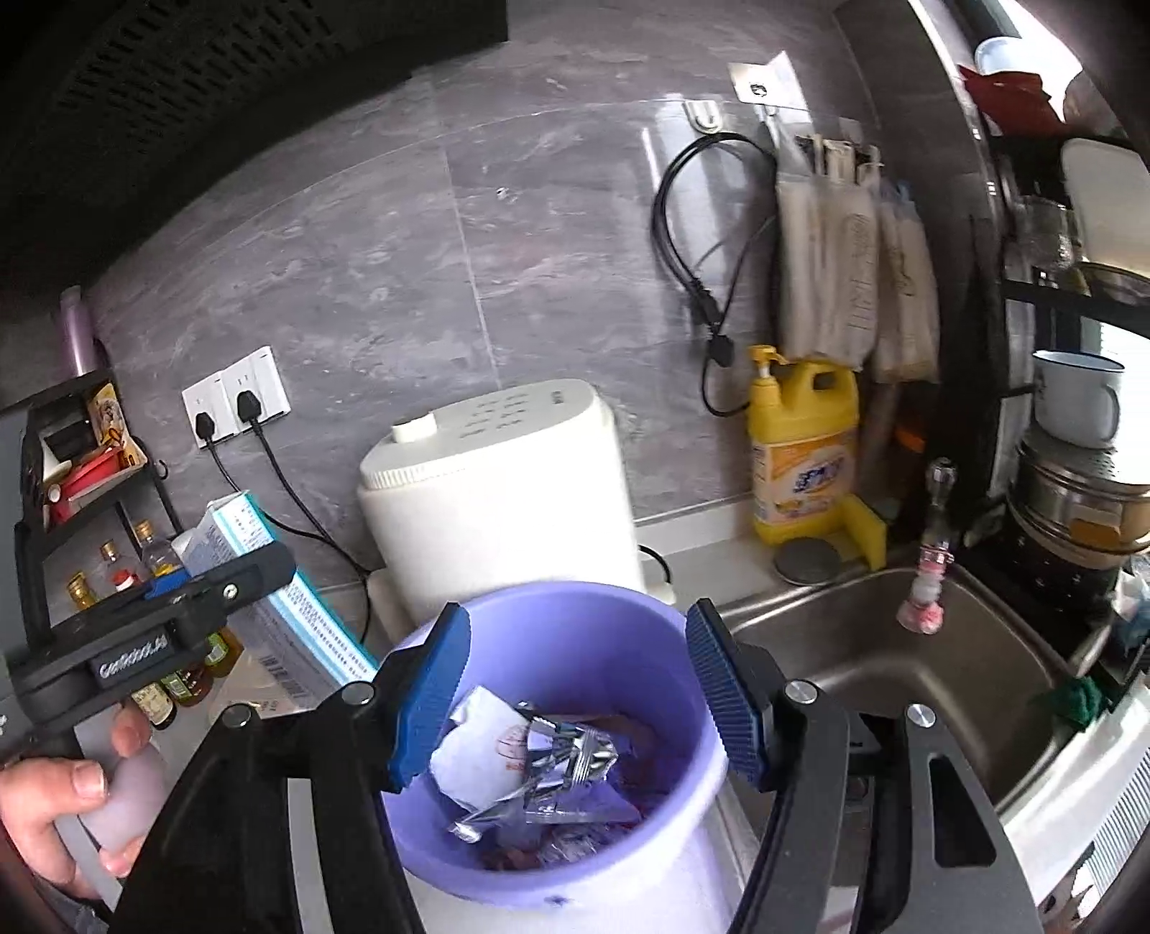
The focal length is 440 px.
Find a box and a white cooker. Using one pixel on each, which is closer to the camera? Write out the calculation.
Box: at (237, 539), depth ≈ 14.1 cm
White cooker: at (496, 488), depth ≈ 26.9 cm
Depths: 14.1 < 26.9
Closer to the camera: box
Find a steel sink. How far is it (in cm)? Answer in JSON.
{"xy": [898, 646], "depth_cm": 43.0}
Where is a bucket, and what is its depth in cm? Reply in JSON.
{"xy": [575, 632], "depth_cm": 27.9}
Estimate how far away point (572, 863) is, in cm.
11.5
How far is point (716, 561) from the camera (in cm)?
51.8
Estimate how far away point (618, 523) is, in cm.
31.3
